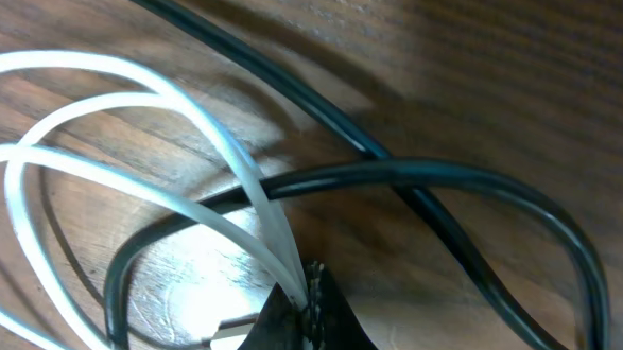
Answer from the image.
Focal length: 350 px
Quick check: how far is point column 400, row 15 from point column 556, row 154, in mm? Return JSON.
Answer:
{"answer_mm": 49}
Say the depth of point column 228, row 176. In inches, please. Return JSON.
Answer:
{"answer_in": 3.7}
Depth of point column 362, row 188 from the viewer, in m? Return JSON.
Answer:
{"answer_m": 0.090}
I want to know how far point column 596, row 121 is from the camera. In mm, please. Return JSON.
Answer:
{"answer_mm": 81}
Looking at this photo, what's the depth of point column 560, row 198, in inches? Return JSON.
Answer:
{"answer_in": 3.3}
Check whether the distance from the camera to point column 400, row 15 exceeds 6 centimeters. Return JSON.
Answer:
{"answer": true}
